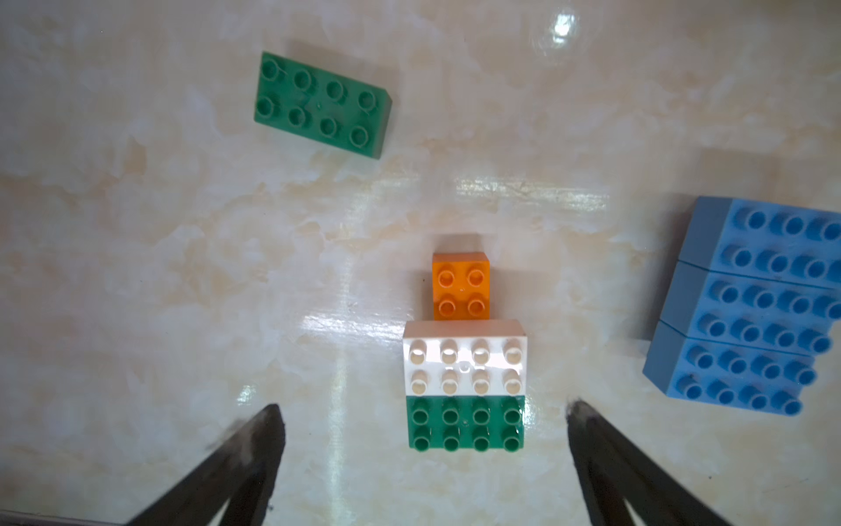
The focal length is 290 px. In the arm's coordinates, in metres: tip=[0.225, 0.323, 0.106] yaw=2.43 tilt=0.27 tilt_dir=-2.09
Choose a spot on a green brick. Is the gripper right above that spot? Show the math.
Green brick: at (311, 103)
Where the gripper would land: (428, 339)
Gap right in the picture ~ -0.060 m
Gap up in the picture ~ 0.109 m
Picture right, in the arm's axes = (cos(yaw), sin(yaw)) = (cos(2.43), sin(2.43)) = (-0.757, 0.653)
Picture up, in the arm's axes = (-sin(yaw), cos(yaw)) = (-0.653, -0.757)
Move = gap right * picture right + gap up * picture up = -0.060 * (-0.757, 0.653) + 0.109 * (-0.653, -0.757) = (-0.026, -0.122) m
New position = tip + move = (0.225, 0.323) + (-0.026, -0.122) = (0.199, 0.201) m
Distance to move = sqrt((-0.026)**2 + (-0.122)**2) = 0.125 m
Lined up (within 0.02 m)? 0.125 >= 0.02, so no
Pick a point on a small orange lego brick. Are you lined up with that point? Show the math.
Small orange lego brick: at (460, 271)
Where the gripper would land: (428, 339)
Gap right in the picture ~ 0.016 m
Gap up in the picture ~ 0.030 m
Picture right, in the arm's axes = (cos(yaw), sin(yaw)) = (cos(2.43), sin(2.43)) = (-0.757, 0.653)
Picture up, in the arm's axes = (-sin(yaw), cos(yaw)) = (-0.653, -0.757)
Move = gap right * picture right + gap up * picture up = 0.016 * (-0.757, 0.653) + 0.030 * (-0.653, -0.757) = (-0.032, -0.012) m
New position = tip + move = (0.225, 0.323) + (-0.032, -0.012) = (0.193, 0.311) m
Distance to move = sqrt((-0.032)**2 + (-0.012)**2) = 0.034 m
Lined up (within 0.02 m)? 0.034 >= 0.02, so no
